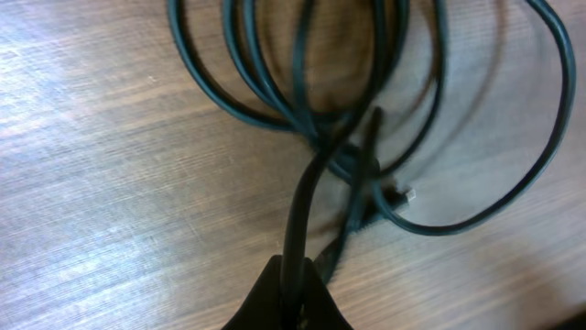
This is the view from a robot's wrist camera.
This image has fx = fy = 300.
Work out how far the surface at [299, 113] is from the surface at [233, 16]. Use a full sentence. The direct distance between the surface at [299, 113] and the surface at [233, 16] works out to 53 millimeters.
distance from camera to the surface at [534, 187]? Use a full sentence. Measured from the camera, the surface at [534, 187] is 239 millimeters away.
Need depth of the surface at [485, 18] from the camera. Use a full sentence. The surface at [485, 18] appears at a camera distance of 167 millimeters.
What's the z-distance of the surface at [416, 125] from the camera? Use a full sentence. The distance between the lens and the surface at [416, 125] is 181 millimeters.
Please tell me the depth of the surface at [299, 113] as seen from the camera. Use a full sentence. In this image, the depth of the surface at [299, 113] is roughly 151 millimeters.
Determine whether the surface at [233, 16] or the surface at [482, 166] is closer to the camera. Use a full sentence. For the surface at [233, 16] versus the surface at [482, 166], closer to the camera is the surface at [233, 16].
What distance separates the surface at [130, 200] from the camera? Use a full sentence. The picture puts the surface at [130, 200] at a depth of 146 millimeters.
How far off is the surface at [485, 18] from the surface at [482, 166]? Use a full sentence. The Euclidean distance from the surface at [482, 166] to the surface at [485, 18] measures 98 millimeters.
